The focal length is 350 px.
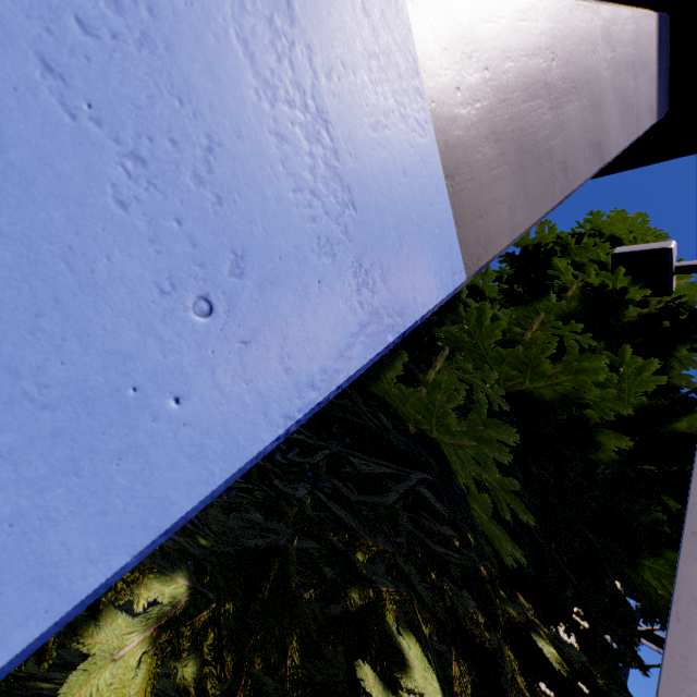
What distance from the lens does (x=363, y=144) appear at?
3.00 ft

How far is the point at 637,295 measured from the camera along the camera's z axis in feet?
13.9

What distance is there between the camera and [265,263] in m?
0.75

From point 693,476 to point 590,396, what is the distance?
0.77 m

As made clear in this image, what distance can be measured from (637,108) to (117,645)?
17.1 ft

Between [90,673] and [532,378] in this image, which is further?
[532,378]

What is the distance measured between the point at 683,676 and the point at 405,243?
7.07ft

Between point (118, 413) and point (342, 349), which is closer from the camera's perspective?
point (118, 413)

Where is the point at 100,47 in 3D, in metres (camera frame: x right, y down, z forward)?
(-0.38, -0.46, 0.54)

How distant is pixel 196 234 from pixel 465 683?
3.79 meters

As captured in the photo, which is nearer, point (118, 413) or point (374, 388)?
point (118, 413)

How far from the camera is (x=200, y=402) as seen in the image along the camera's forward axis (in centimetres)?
68

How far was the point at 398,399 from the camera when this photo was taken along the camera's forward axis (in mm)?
2672

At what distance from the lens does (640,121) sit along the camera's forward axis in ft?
10.2

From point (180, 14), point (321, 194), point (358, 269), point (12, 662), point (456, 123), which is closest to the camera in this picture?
point (12, 662)

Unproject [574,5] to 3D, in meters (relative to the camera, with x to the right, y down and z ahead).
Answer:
(1.20, -1.82, 1.85)

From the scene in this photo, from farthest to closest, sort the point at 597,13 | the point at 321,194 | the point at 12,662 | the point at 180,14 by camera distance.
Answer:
the point at 597,13 > the point at 321,194 > the point at 180,14 > the point at 12,662

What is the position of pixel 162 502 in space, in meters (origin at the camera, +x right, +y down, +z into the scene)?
(-0.34, 0.28, 0.64)

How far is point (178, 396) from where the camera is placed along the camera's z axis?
2.13ft

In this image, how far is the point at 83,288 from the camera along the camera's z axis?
0.54 m

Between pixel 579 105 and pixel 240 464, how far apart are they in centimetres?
261

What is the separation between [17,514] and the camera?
1.67 feet

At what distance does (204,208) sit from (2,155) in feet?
0.89
